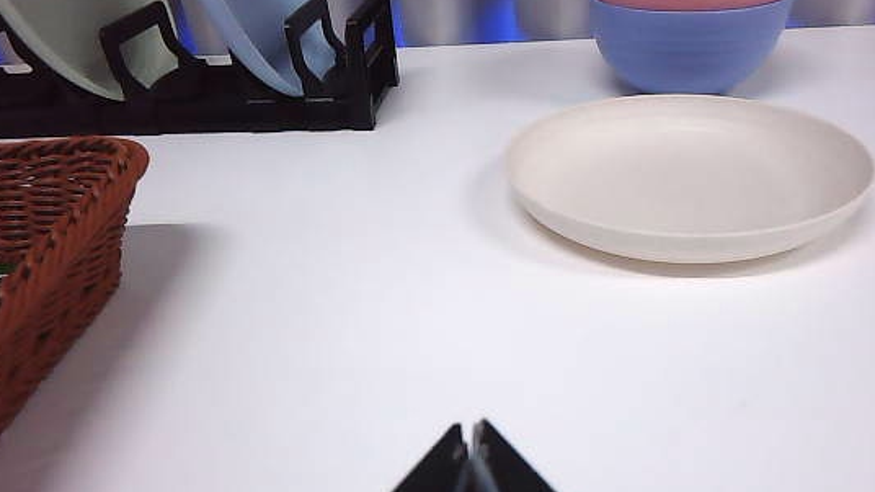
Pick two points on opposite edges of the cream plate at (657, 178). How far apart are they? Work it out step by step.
Physical size ~ 19.0 cm
Edge pixels: (510, 178), (872, 178)
Apparent size = 872 - 510 = 362 px
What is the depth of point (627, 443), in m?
0.277
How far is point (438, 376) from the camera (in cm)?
31.7
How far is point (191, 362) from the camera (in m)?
0.335
